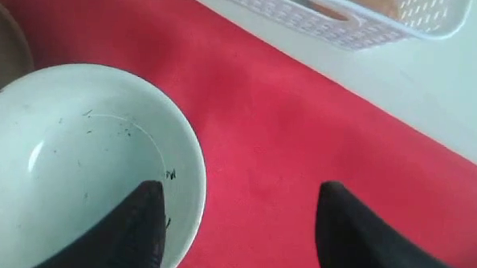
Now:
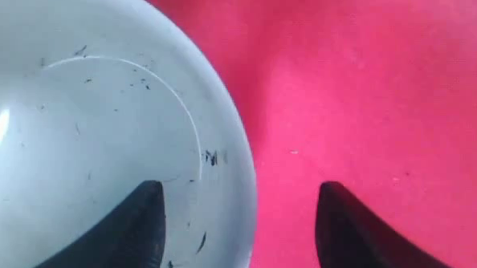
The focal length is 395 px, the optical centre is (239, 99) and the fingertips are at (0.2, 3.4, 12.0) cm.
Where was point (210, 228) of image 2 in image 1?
[172, 216]
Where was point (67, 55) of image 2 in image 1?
[78, 116]
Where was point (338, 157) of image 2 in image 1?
[243, 172]
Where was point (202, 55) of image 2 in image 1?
[177, 108]
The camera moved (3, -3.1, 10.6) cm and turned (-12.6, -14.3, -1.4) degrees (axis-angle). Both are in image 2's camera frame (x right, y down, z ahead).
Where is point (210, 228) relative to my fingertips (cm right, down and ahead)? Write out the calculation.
In image 1: (172, 216)
Lens distortion: small
Without the rotation = (172, 216) rotated by (12.6, 14.3, 1.4) degrees = (271, 124)
Disparity in y = 124 - 228 = -104 px
Pixels from centre = 124 - 99 = 25 px
Depth = (focal length × move down - pixels from centre × move ahead) / disparity = (395 × (-3.1) - 25 × 10.6) / (-104) = (-1224.5 - 265) / (-104) = -1489.5 / (-104) = 14.3 cm
Right of the camera = (x - centre x) × depth / focal length = (210 - 239) × 14.3 / 395 = -1.0 cm
Down from the camera = (y - centre y) × depth / focal length = (228 - 99) × 14.3 / 395 = 4.7 cm
From the fingertips = (right, down, depth) - fingertips = (-1.0, 4.7, 14.3) - (0.2, 3.4, 12.0) = (-1.2, 1.3, 2.3) cm
Between the fingers? no
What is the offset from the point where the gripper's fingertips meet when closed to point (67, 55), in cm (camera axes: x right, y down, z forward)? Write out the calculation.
In image 1: (78, 116)
Lens distortion: small
Without the rotation = (78, 116) rotated by (12.6, 14.3, 1.4) degrees = (184, 27)
Disparity in x = 184 - 67 = 117 px
Pixels from centre = 184 - 239 = -55 px
Depth = (focal length × move right - pixels from centre × move ahead) / disparity = (395 × 3 - (-55) × 10.6) / 117 = (1185 - (-583)) / 117 = 1768 / 117 = 15.1 cm
Right of the camera = (x - centre x) × depth / focal length = (67 - 239) × 15.1 / 395 = -6.6 cm
Down from the camera = (y - centre y) × depth / focal length = (55 - 99) × 15.1 / 395 = -1.7 cm
From the fingertips = (right, down, depth) - fingertips = (-6.6, -1.7, 15.1) - (0.2, 3.4, 12.0) = (-6.8, -5.1, 3.1) cm
Between the fingers? no
